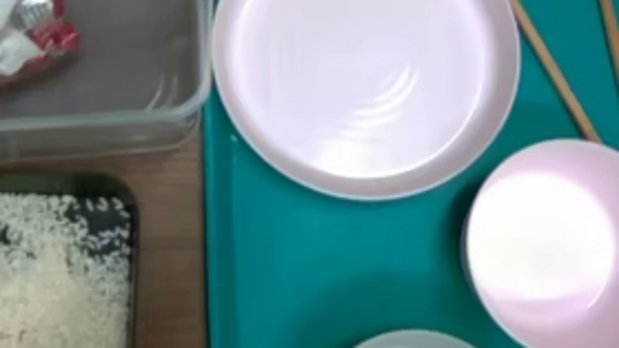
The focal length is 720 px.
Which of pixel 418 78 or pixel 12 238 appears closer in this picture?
pixel 12 238

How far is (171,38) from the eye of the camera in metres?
0.44

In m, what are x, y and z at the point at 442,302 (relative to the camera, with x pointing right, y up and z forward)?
(0.077, -0.076, 0.442)

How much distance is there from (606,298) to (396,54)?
0.622 feet

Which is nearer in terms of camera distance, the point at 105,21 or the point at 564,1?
the point at 105,21

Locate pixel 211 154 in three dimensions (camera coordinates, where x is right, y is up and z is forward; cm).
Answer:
(-5.9, 1.2, 42.5)

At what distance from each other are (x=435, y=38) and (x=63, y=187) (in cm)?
24.6

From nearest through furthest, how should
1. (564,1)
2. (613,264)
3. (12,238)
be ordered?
(12,238) → (613,264) → (564,1)

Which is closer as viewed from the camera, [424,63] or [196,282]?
[196,282]

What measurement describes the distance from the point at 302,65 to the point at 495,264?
16.6 centimetres

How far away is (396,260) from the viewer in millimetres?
443

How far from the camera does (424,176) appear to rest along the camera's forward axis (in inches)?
17.31

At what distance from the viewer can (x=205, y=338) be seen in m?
0.42

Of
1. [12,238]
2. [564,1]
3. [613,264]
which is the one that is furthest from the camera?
[564,1]

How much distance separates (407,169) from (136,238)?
0.547 ft

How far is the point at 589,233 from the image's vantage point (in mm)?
451

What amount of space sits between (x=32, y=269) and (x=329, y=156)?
0.19 meters

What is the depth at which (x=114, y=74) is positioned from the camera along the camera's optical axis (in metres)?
0.44

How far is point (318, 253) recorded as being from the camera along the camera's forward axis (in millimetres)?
438

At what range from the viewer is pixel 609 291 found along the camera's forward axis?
0.44m

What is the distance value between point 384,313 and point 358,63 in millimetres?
153

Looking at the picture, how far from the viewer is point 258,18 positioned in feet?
1.45

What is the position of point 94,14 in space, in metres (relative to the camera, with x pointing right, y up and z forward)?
(-0.136, 0.101, 0.440)
